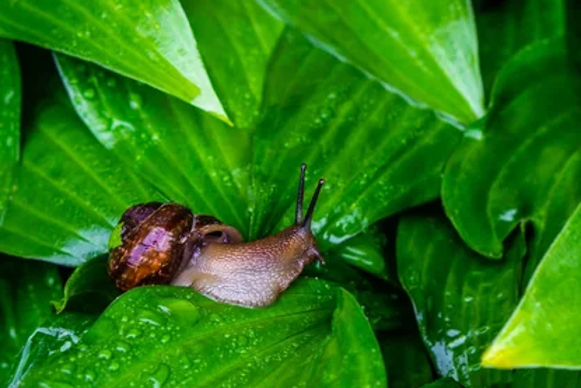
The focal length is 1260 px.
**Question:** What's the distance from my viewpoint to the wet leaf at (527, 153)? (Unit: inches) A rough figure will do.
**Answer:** 10

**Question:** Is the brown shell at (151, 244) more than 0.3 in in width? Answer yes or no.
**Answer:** yes

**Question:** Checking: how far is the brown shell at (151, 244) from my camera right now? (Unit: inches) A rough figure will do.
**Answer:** 9

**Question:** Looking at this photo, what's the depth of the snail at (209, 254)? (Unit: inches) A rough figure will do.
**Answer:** 9

